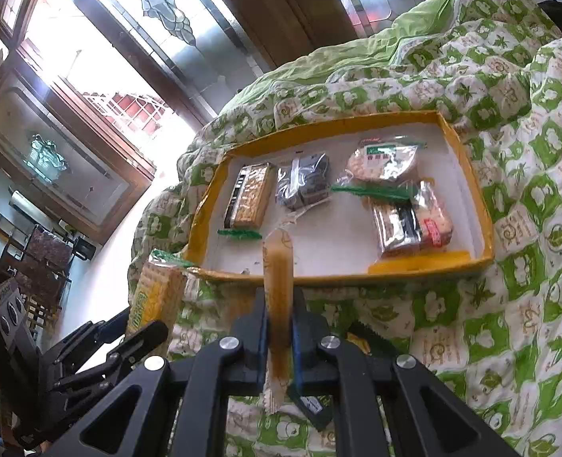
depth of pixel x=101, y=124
1.444 m
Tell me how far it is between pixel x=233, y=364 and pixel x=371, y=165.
0.212 m
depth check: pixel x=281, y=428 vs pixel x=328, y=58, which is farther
pixel x=328, y=58
